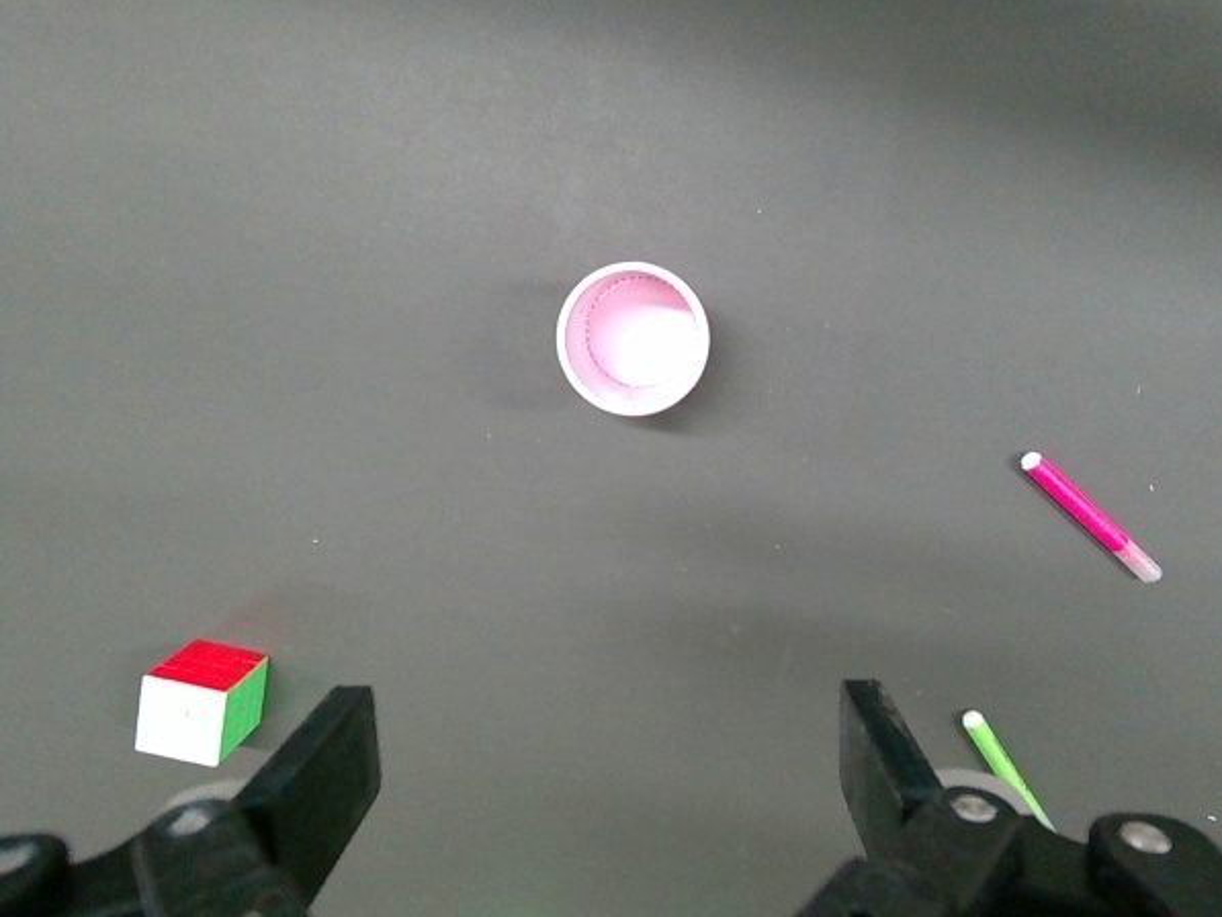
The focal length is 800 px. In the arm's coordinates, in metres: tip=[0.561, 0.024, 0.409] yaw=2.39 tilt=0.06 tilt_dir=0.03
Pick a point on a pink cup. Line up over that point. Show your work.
Pink cup: pixel (635, 328)
Going straight down, the gripper lands at: (672, 445)
Error right in the picture ≈ -0.024 m
Error up in the picture ≈ 0.084 m
Picture right, in the arm's axes = (cos(yaw), sin(yaw)) = (cos(2.39), sin(2.39)) = (-0.731, 0.683)
Picture up, in the arm's axes = (-sin(yaw), cos(yaw)) = (-0.683, -0.731)
Move = error right × picture right + error up × picture up = -0.024 × (-0.731, 0.683) + 0.084 × (-0.683, -0.731) = (-0.040, -0.078) m
New position = tip + move = (0.561, 0.024) + (-0.040, -0.078) = (0.521, -0.054) m
Length of the move = √((-0.040)² + (-0.078)²) = 0.088 m
Lined up before moving (within 0.02 m)? 0.088 ≥ 0.02, so no
